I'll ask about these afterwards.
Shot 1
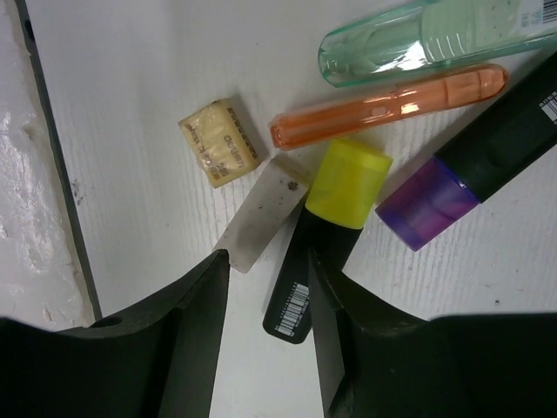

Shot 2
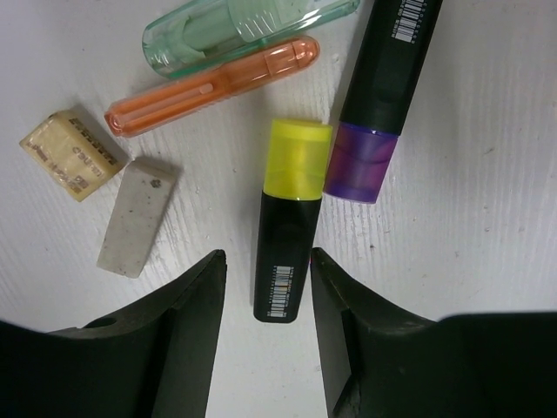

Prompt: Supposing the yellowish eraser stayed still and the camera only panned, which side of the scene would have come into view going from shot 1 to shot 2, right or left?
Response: Right

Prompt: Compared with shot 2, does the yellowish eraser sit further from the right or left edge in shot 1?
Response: Left

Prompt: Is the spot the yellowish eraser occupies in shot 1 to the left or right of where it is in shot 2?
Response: Right

